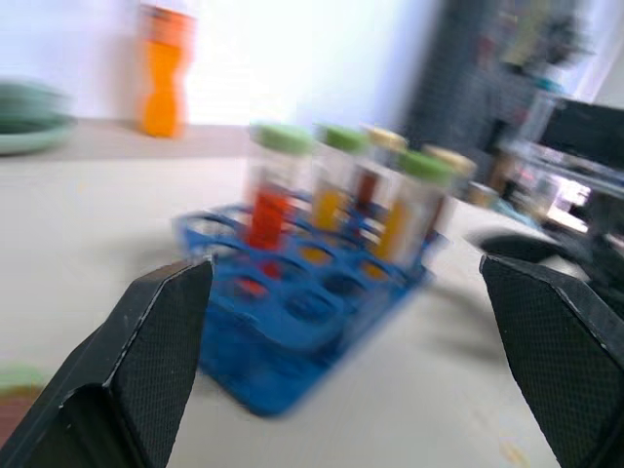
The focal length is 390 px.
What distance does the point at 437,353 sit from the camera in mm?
274

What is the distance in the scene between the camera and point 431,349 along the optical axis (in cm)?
27.6

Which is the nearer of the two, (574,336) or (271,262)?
(574,336)

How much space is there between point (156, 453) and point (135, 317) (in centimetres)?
2.5

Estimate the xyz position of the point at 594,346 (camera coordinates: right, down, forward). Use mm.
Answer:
(46, 18, 62)

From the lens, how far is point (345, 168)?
11.19 inches

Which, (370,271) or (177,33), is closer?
(370,271)

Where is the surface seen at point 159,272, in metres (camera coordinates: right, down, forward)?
(-0.033, 0.008, 0.082)

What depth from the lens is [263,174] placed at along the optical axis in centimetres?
23.6

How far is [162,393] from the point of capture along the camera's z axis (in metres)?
0.070

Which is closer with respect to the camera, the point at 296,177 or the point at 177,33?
the point at 296,177

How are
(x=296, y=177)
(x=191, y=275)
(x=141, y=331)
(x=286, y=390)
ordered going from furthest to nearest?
(x=296, y=177) > (x=286, y=390) > (x=191, y=275) > (x=141, y=331)

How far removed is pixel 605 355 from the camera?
61 millimetres

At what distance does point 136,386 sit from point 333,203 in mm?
246

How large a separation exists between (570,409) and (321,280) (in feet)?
0.570

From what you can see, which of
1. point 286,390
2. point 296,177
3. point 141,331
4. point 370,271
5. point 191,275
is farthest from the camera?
point 370,271

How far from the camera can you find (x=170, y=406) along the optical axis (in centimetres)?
7.3

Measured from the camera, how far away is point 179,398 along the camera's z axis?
0.256 ft

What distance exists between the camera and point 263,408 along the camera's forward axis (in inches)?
7.40

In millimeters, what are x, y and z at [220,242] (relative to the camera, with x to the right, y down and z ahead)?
(-59, 5, 248)

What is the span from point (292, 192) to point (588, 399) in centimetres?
19.0

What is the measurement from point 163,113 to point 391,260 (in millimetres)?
459
